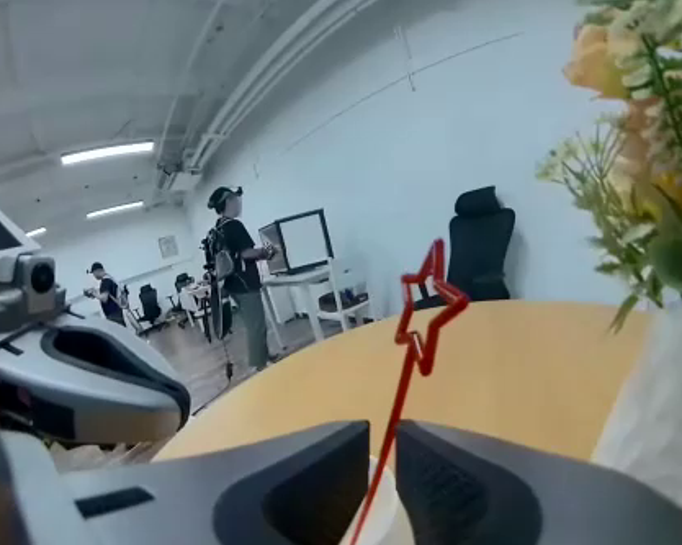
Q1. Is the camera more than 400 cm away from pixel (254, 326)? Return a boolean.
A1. false

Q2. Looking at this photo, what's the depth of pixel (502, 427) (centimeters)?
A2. I'd say 20.8 cm.

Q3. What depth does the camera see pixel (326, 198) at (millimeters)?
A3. Somewhere near 2673 mm.

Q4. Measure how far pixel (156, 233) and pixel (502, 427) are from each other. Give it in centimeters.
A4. I'd say 686.4 cm.

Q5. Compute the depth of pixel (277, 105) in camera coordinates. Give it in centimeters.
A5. It's roughly 287.4 cm from the lens.

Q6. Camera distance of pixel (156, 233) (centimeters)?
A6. Maybe 524.4 cm.

